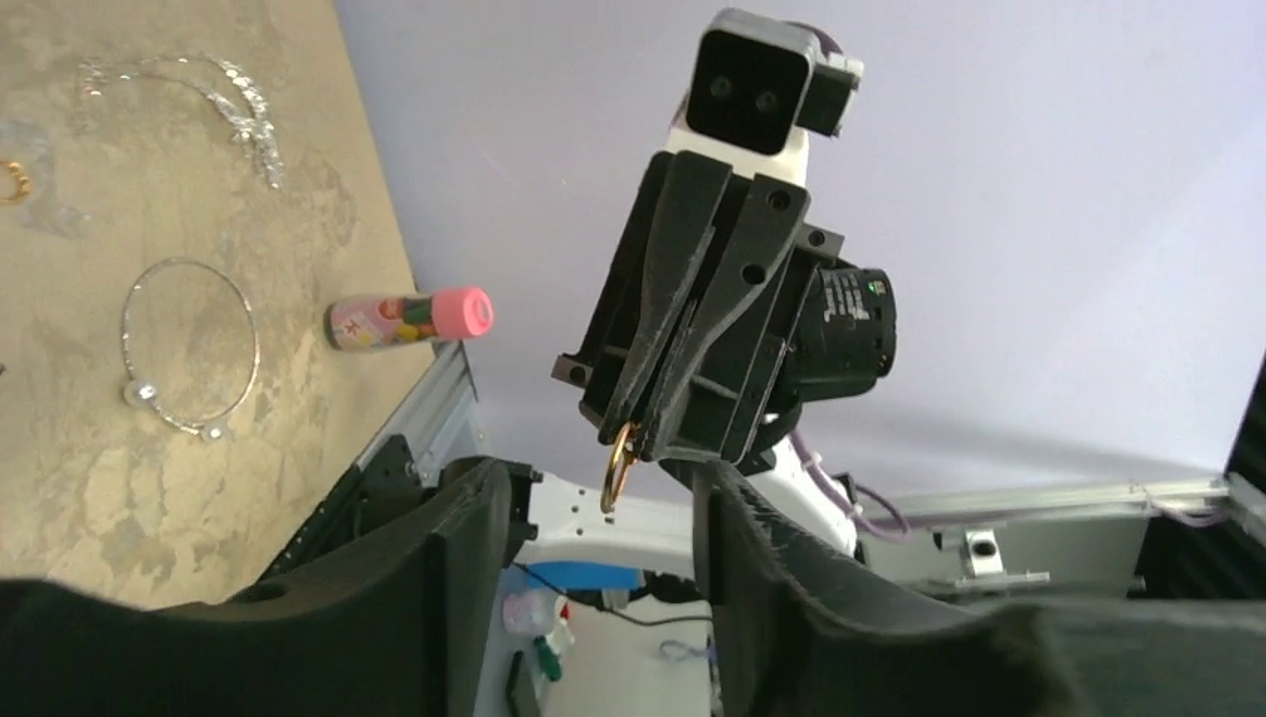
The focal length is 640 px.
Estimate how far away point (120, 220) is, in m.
0.346
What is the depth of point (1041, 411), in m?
0.760
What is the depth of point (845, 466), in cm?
81.9
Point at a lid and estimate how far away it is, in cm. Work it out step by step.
Pixel: (463, 317)
Edge pixels: (431, 316), (491, 310)
Size in the image = sqrt((491 - 431)^2 + (316 - 310)^2) = 60 px
Actual size ≈ 4.7 cm
Depth = focal length * actual size / size in the image = 640 * 4.7 / 60 = 50.1 cm
